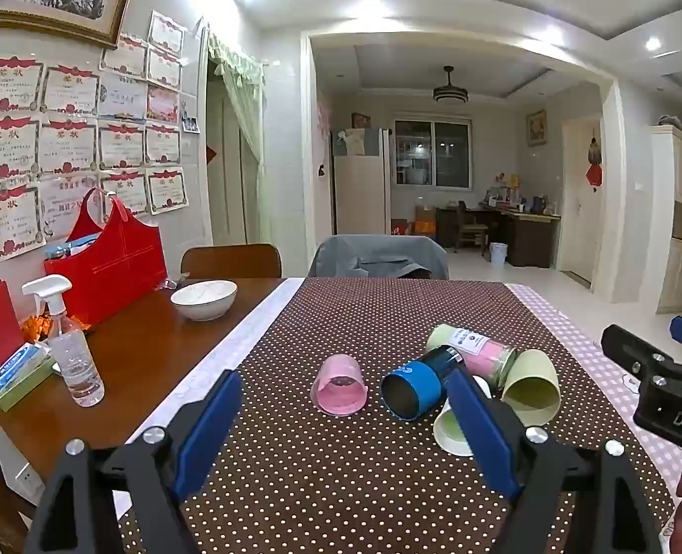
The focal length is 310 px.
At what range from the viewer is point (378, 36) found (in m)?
2.066

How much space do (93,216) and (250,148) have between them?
1549 mm

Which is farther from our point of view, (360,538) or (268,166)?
(268,166)

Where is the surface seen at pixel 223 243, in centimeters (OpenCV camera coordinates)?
(-98.8, -29.4, 244.1)

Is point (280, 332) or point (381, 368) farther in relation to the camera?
point (280, 332)

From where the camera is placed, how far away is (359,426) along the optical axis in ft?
1.139

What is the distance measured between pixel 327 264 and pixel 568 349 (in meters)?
0.873

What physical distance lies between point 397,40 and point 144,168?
7.882ft

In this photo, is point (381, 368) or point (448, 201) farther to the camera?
point (448, 201)

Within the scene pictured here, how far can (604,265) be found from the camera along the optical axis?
7.764 ft

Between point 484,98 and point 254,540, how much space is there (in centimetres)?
574.8

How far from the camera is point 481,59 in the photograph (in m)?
2.712

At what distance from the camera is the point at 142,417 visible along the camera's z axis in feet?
1.105

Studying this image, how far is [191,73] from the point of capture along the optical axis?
1.240 m

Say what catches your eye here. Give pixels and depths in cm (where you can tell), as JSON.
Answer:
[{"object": "white paper cup", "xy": [450, 431], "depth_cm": 31.5}, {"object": "pink cup", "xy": [339, 391], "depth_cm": 37.0}, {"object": "spray bottle", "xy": [71, 352]}, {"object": "red bag", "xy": [110, 262], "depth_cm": 69.3}, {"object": "brown dotted tablecloth", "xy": [341, 495], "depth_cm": 24.6}, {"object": "pale green cup", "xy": [532, 389], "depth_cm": 35.5}]

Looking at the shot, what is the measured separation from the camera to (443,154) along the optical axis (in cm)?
474.2

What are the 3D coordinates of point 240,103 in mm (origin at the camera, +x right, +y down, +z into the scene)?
(-701, -1227, 1815)

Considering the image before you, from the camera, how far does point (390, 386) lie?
0.369 metres
